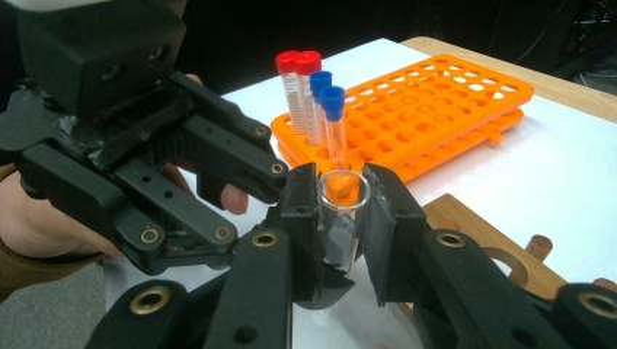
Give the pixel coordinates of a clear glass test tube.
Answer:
(342, 218)

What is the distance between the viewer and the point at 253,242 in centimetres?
6.9

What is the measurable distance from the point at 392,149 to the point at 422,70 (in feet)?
0.476

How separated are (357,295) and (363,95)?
208 mm

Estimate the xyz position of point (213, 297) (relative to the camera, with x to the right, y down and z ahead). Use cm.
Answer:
(-1.9, 2.5, 6.4)

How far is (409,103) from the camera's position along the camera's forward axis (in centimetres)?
32.4

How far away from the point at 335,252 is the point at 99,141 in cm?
9.2

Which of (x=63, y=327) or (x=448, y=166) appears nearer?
(x=448, y=166)

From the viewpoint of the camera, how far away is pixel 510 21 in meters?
1.278

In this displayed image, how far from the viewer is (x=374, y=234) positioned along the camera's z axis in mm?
84

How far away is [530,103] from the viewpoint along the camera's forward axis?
1.211 ft

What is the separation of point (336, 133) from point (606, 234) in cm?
21.6

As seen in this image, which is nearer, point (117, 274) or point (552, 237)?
point (552, 237)

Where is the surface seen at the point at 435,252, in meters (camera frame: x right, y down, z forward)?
(0.026, 0.016, 0.065)

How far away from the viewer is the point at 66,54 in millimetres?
93

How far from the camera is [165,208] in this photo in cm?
10.9

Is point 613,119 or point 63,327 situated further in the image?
point 63,327

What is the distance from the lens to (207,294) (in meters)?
0.064
